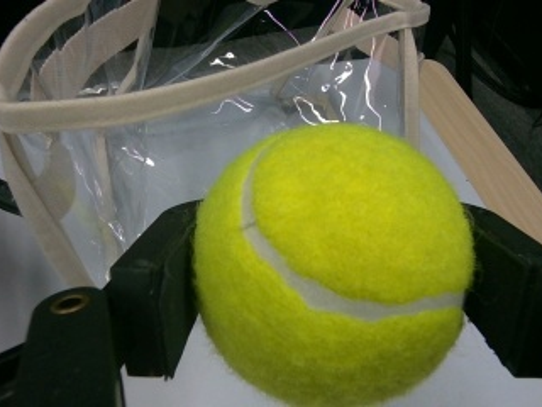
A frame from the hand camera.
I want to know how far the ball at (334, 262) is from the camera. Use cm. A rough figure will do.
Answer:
It's roughly 6 cm from the lens.
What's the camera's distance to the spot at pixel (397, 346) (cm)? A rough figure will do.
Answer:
6 cm, roughly.
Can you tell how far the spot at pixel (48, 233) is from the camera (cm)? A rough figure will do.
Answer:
It's about 16 cm away.
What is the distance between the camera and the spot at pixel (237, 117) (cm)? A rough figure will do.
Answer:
40 cm or so.
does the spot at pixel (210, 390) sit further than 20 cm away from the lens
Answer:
Yes
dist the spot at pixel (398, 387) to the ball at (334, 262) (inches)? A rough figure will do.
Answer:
Close to 1 in.
